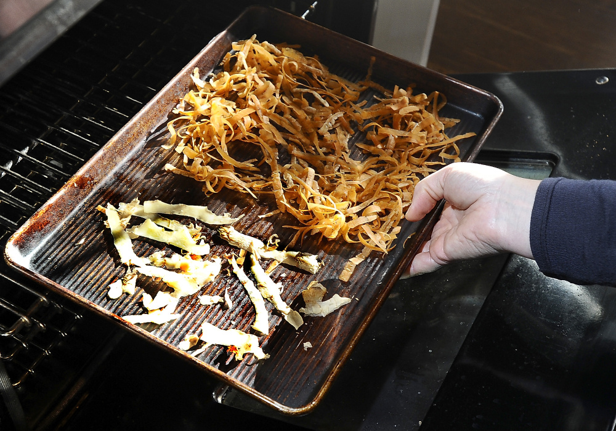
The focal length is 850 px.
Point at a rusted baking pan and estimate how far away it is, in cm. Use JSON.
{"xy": [141, 173], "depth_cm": 82.2}
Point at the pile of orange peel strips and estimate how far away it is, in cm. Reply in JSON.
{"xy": [313, 141], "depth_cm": 85.1}
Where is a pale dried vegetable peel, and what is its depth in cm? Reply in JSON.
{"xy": [268, 252], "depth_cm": 76.9}
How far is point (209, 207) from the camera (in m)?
0.807
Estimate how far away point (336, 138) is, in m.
0.847
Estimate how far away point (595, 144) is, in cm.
86.8
